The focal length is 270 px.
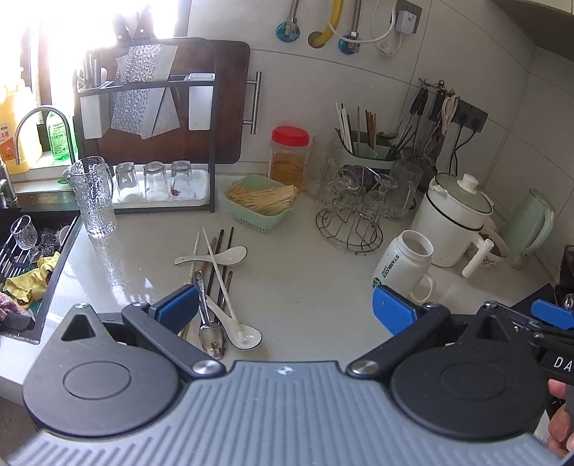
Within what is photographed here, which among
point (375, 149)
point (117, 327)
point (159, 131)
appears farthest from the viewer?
point (375, 149)

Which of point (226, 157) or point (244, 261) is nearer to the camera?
point (244, 261)

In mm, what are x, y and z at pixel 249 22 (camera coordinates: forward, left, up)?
(487, 85, 470)

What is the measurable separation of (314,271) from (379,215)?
0.224 metres

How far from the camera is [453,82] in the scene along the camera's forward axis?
26.15 inches

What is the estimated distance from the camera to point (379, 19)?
51.8 centimetres

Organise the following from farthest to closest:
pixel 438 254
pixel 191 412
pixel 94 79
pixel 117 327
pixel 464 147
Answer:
pixel 464 147 > pixel 438 254 > pixel 94 79 > pixel 117 327 > pixel 191 412

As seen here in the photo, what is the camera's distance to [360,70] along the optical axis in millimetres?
613

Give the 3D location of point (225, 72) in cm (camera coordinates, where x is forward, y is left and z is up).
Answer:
(52.9, 13.7, 34.8)

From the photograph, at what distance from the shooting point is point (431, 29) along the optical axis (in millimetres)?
539

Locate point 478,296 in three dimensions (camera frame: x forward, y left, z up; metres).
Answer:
(0.529, -0.482, -0.178)

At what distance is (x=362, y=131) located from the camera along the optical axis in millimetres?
733

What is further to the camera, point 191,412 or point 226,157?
point 226,157

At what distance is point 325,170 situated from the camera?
66.6 centimetres

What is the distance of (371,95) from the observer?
66.7 cm

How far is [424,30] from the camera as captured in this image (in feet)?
1.779

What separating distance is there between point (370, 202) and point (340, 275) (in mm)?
209

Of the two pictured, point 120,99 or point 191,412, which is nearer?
point 191,412

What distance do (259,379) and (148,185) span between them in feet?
2.097

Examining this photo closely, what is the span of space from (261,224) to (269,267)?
0.096 m

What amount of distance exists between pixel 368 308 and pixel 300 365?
17.85 inches

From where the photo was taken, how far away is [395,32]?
1.773 feet

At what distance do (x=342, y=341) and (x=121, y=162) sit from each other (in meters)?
0.616
